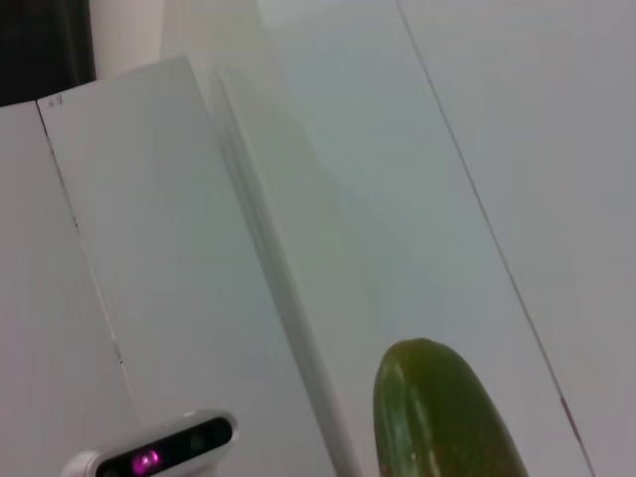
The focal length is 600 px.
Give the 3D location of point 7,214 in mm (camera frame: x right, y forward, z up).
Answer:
(-564, 1080, 47)

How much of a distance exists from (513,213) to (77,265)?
81.6cm

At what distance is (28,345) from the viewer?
105.0 cm

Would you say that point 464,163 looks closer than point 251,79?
Yes

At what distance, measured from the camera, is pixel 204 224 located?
113.0 centimetres

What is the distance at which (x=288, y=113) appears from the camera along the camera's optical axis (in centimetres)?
91.5

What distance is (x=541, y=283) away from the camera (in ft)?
1.818

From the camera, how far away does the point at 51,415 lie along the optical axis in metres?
1.041

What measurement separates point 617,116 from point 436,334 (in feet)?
1.236

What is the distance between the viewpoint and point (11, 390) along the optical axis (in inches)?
40.70

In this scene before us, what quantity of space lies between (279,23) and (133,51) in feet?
3.441

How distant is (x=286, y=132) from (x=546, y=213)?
513 millimetres

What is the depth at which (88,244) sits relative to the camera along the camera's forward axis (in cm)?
109.4

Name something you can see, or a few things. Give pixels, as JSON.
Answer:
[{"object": "cucumber", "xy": [436, 417]}]

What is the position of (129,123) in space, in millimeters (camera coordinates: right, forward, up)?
(-366, 1137, 219)

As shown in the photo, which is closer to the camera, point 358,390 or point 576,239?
point 576,239

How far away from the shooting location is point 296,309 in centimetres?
115.6
